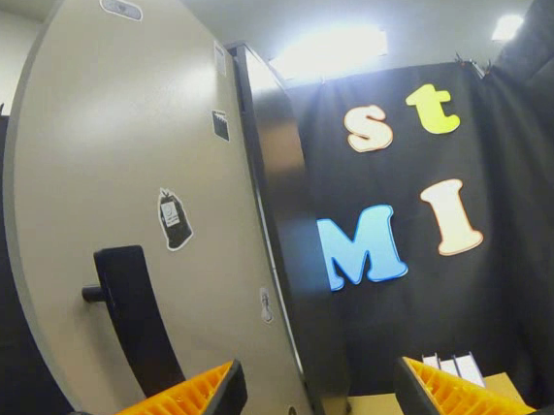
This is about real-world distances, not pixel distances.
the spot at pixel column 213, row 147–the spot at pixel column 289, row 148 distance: 32.0 cm.
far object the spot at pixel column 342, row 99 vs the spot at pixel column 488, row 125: The spot at pixel column 342, row 99.
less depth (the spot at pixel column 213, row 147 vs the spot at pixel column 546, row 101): The spot at pixel column 213, row 147.
